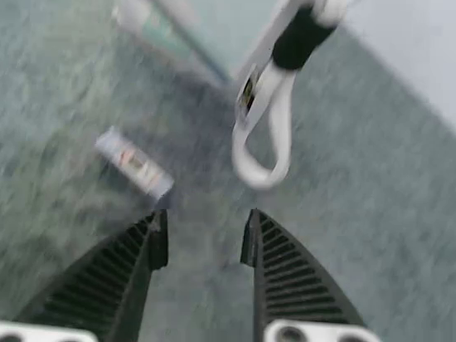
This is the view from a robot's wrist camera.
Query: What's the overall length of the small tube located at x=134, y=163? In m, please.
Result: 0.065 m.
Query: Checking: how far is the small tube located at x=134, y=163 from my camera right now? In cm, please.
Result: 26.3 cm.
